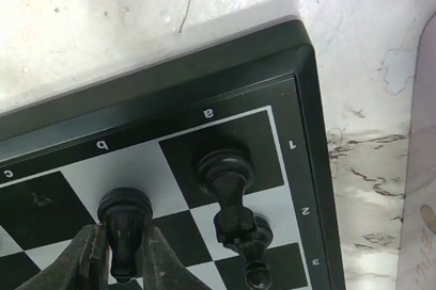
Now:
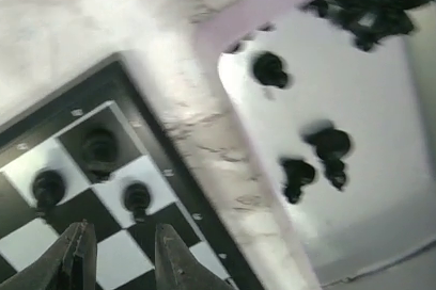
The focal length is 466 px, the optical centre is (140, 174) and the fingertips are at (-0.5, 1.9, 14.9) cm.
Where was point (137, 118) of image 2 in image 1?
[298, 134]
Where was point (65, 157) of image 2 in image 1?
[165, 165]
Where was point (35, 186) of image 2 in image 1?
[109, 201]
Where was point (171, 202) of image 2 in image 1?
[292, 242]
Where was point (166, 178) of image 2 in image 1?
[299, 217]
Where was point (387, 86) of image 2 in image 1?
out of view
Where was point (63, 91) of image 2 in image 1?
[201, 70]
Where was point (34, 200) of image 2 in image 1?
[101, 217]
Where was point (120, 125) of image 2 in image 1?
[271, 139]
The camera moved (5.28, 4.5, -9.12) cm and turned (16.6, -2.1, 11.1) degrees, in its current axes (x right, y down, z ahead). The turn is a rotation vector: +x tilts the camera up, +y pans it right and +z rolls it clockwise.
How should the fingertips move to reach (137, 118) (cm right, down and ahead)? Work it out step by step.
Match in image 1: (298, 134)
Lens distortion: small
Without the rotation = (298, 134) rotated by (-16.6, 2.1, -11.1) degrees = (321, 238)
Parallax in x = 321 - 137 = 184 px
Pixels from centre = 321 - 140 = 181 px
Depth = (focal length * move right - pixels from centre * move ahead) / parallax = (466 * 5.28 - 181 * (-9.12)) / 184 = (2460.48 - (-1650.72)) / 184 = 4111.2 / 184 = 22.3 cm
Right of the camera = (x - centre x) * depth / focal length = (137 - 140) * 22.3 / 466 = -0.1 cm
Down from the camera = (y - centre y) * depth / focal length = (118 - 174) * 22.3 / 466 = -2.7 cm
From the fingertips = (right, down, depth) - fingertips = (-0.1, -2.7, 22.3) - (-0.5, 1.9, 14.9) = (0.4, -4.6, 7.4) cm
Between the fingers? no
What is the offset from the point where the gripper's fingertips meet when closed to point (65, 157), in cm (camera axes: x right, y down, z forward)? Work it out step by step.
Match in image 1: (165, 165)
Lens distortion: small
Without the rotation = (165, 165) rotated by (-16.6, 2.1, -11.1) degrees = (195, 296)
Parallax in y = 296 - 157 = 139 px
Pixels from centre = 296 - 174 = 122 px
Depth = (focal length * move down - pixels from centre * move ahead) / parallax = (466 * 4.5 - 122 * (-9.12)) / 139 = (2097 - (-1112.64)) / 139 = 3209.64 / 139 = 23.1 cm
Right of the camera = (x - centre x) * depth / focal length = (65 - 140) * 23.1 / 466 = -3.7 cm
Down from the camera = (y - centre y) * depth / focal length = (157 - 174) * 23.1 / 466 = -0.8 cm
From the fingertips = (right, down, depth) - fingertips = (-3.7, -0.8, 23.1) - (-0.5, 1.9, 14.9) = (-3.2, -2.7, 8.2) cm
Between the fingers? no
